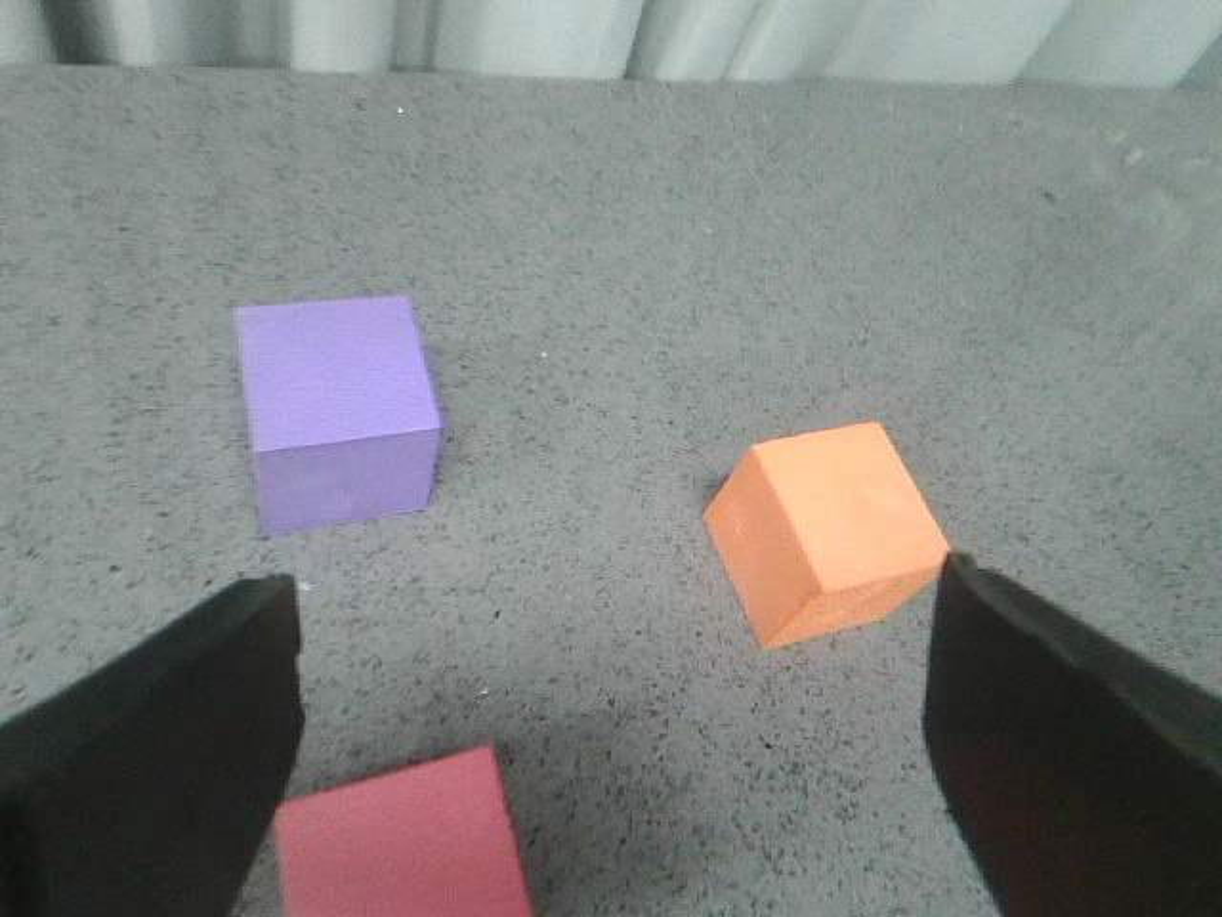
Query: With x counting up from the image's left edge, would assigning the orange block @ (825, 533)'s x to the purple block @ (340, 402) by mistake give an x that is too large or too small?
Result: Too large.
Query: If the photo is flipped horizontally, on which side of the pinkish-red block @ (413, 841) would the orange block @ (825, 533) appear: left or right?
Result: Left.
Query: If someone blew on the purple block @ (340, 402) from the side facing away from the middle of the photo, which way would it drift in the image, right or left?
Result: Right.
